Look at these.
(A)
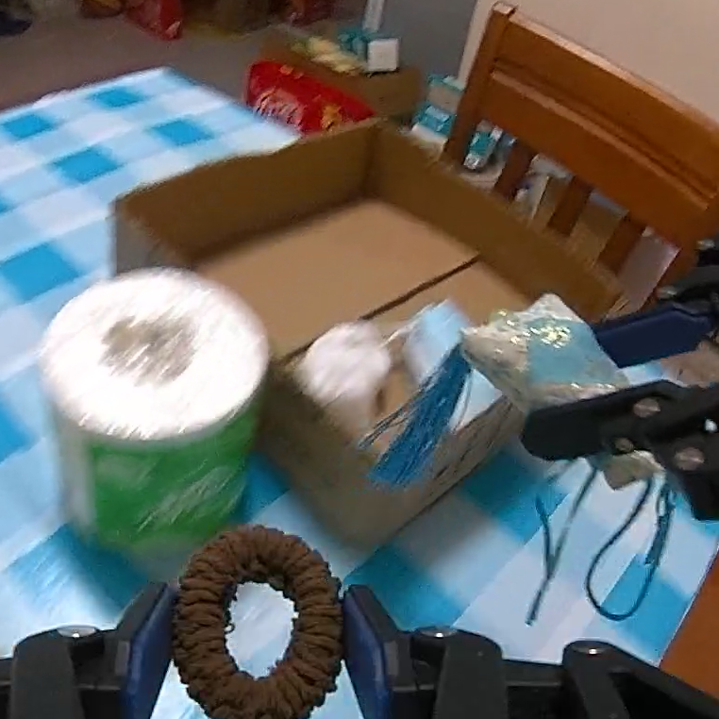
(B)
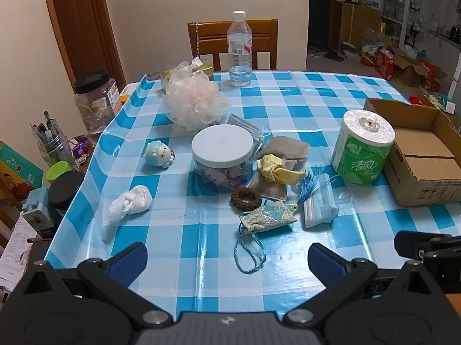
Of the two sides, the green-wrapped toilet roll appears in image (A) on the left.
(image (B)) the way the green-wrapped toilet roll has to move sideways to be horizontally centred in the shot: left.
